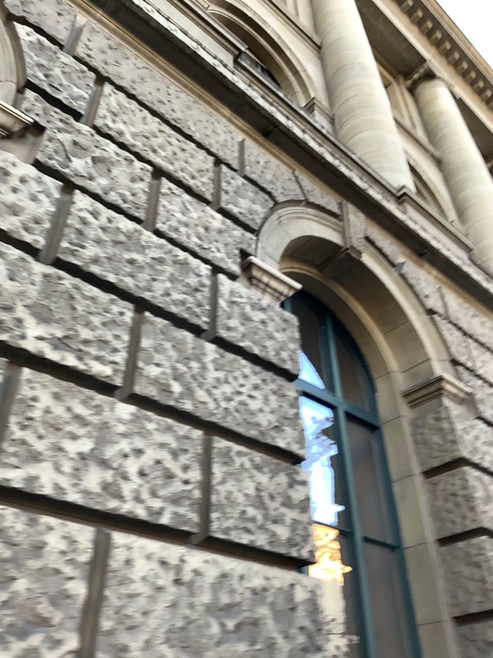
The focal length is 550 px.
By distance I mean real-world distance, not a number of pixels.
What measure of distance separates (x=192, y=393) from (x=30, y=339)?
0.78 metres

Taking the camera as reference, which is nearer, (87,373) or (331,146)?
(87,373)

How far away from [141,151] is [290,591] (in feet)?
8.07

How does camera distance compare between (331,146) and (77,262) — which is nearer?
(77,262)

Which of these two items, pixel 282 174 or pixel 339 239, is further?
pixel 339 239

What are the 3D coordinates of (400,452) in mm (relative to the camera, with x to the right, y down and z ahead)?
(1239, 1038, 4398)

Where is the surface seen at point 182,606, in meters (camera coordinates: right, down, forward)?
(-0.23, 1.03, 2.00)

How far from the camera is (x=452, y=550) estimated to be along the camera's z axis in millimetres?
3783

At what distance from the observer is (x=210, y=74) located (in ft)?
13.6

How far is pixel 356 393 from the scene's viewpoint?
16.0 feet

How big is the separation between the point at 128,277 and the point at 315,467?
227 cm

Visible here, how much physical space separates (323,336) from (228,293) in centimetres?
184

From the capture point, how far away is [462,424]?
13.8 ft

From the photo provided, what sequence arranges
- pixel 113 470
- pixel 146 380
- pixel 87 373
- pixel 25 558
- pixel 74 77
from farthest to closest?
pixel 74 77 → pixel 146 380 → pixel 87 373 → pixel 113 470 → pixel 25 558

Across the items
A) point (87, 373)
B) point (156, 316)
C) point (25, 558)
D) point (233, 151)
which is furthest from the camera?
point (233, 151)

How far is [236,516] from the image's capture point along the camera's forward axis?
2391 millimetres

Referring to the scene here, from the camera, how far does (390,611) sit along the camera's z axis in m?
4.09

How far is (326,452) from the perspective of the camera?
4.21 metres

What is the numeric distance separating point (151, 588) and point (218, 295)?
1.58 meters

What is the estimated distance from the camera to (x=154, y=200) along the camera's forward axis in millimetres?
3070

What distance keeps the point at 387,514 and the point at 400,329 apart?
1.56 metres

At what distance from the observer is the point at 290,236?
13.9ft

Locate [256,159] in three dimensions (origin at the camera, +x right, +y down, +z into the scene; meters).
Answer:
(0.09, -1.25, 4.24)
